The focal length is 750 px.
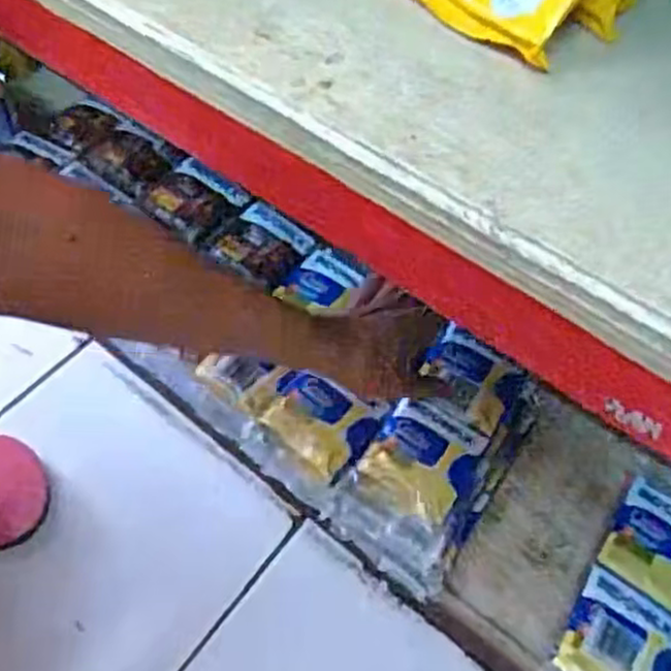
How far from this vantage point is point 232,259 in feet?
2.372

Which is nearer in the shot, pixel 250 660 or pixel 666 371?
pixel 666 371

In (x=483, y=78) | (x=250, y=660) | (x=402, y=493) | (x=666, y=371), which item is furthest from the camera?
(x=250, y=660)

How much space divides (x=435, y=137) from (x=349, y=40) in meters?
0.078

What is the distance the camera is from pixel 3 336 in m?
0.813

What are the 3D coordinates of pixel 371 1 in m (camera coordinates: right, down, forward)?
(0.018, -0.174, 0.363)

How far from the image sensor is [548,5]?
32.2cm

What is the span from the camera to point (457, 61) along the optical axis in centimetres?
33.5

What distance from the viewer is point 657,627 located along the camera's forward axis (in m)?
0.592

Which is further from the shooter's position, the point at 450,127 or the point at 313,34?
the point at 313,34

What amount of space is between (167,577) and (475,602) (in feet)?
0.896

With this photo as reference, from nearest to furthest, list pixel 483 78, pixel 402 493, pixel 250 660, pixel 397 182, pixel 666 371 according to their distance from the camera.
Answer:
pixel 666 371 < pixel 397 182 < pixel 483 78 < pixel 402 493 < pixel 250 660

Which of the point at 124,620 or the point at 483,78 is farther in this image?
the point at 124,620

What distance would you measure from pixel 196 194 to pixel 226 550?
331 millimetres

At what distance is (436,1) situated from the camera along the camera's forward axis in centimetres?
35.5

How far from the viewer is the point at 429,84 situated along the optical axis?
0.328 metres

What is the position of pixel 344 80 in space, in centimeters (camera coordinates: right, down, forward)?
(0.4, -11.8, 33.0)

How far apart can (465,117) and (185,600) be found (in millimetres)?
542

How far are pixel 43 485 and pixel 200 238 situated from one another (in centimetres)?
26.8

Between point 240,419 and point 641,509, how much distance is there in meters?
0.340

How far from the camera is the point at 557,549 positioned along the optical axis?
0.669 m

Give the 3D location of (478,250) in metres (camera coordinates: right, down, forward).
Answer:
(0.055, -0.034, 0.282)

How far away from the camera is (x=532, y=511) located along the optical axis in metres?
0.680
